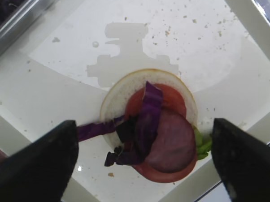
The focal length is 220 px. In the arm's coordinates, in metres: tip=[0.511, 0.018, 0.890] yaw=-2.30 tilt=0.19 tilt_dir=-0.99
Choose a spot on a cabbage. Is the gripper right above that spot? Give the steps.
Cabbage: at (139, 136)
Where the gripper would land: (140, 101)
Offset right in the image ≈ -0.002 m
Offset up in the image ≈ -0.027 m
Image right, in the arm's axes = (cos(yaw), sin(yaw)) = (cos(-2.30), sin(-2.30)) = (-0.666, -0.746)
Image up, in the arm's axes = (-sin(yaw), cos(yaw)) = (0.746, -0.666)
Move = offset right · image right + offset up · image up = -0.002 · (-0.666, -0.746) + (-0.027) · (0.746, -0.666) = (-0.019, 0.019) m
New position = tip + move = (0.511, 0.018) + (-0.019, 0.019) = (0.492, 0.037) m
Distance to move = √((-0.019)² + 0.019²) = 0.027 m
Lined up (within 0.02 m)? 0.027 ≥ 0.02, so no
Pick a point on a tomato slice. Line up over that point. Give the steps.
Tomato slice: at (173, 98)
Where the gripper would land: (140, 101)
Offset right in the image ≈ 0.030 m
Offset up in the image ≈ -0.001 m
Image right, in the arm's axes = (cos(yaw), sin(yaw)) = (cos(-2.30), sin(-2.30)) = (-0.666, -0.746)
Image up, in the arm's axes = (-sin(yaw), cos(yaw)) = (0.746, -0.666)
Move = offset right · image right + offset up · image up = 0.030 · (-0.666, -0.746) + (-0.001) · (0.746, -0.666) = (-0.021, -0.022) m
New position = tip + move = (0.511, 0.018) + (-0.021, -0.022) = (0.490, -0.004) m
Distance to move = √((-0.021)² + (-0.022)²) = 0.030 m
Lined up before the move (within 0.02 m)? 0.030 ≥ 0.02, so no
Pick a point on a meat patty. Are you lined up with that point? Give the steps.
Meat patty: at (172, 141)
Where the gripper would land: (140, 101)
Offset right in the image ≈ 0.028 m
Offset up in the image ≈ -0.036 m
Image right, in the arm's axes = (cos(yaw), sin(yaw)) = (cos(-2.30), sin(-2.30)) = (-0.666, -0.746)
Image up, in the arm's axes = (-sin(yaw), cos(yaw)) = (0.746, -0.666)
Move = offset right · image right + offset up · image up = 0.028 · (-0.666, -0.746) + (-0.036) · (0.746, -0.666) = (-0.046, 0.003) m
New position = tip + move = (0.511, 0.018) + (-0.046, 0.003) = (0.465, 0.021) m
Distance to move = √((-0.046)² + 0.003²) = 0.046 m
Lined up (within 0.02 m)? 0.046 ≥ 0.02, so no
